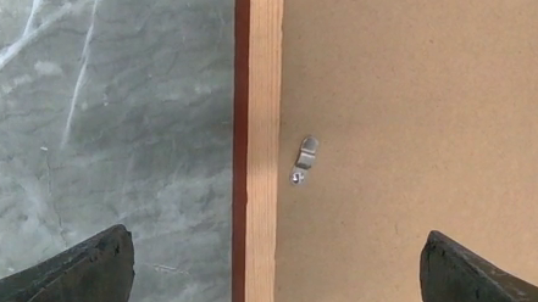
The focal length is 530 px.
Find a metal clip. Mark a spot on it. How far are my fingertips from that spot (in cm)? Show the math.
Where the fingertips would meet: at (275, 238), depth ≈ 14.9 cm
Metal clip: at (308, 151), depth ≈ 25.0 cm
Forward = object depth − fingertip depth = 25.0 − 14.9 = 10.1 cm
Right of the fingertips ≈ 1.1 cm
Down from the fingertips ≈ -2.9 cm
Total distance = √(forward² + right² + down²) = √(10.1² + 1.1² + (-2.9)²) = 10.6 cm
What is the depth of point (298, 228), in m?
0.256
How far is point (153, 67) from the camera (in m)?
0.212
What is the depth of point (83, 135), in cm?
20.7
